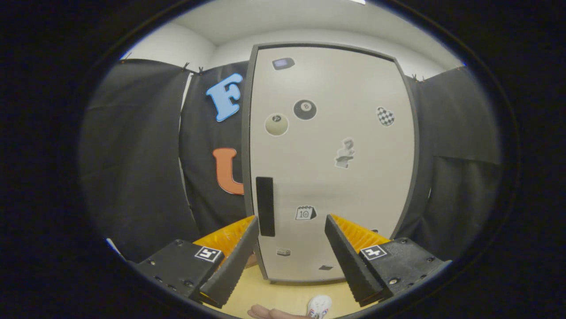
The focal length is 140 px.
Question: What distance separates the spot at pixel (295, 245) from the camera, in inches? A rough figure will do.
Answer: Approx. 12 in.

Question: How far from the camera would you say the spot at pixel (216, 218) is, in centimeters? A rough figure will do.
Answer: Approx. 83 cm.

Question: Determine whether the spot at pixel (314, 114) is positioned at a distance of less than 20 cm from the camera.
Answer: No.

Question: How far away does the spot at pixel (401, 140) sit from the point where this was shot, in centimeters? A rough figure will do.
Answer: Approx. 23 cm.

